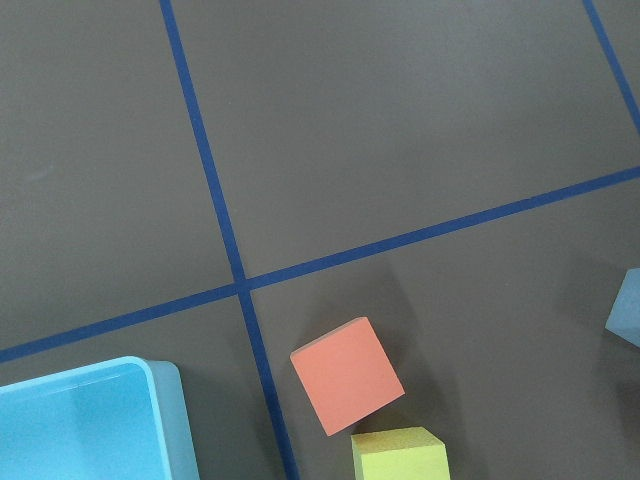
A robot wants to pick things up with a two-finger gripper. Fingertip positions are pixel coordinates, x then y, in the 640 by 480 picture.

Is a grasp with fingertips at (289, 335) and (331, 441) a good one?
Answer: Yes

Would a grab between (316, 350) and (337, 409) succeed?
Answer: No

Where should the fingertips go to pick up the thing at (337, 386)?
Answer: [[294, 396], [390, 345]]

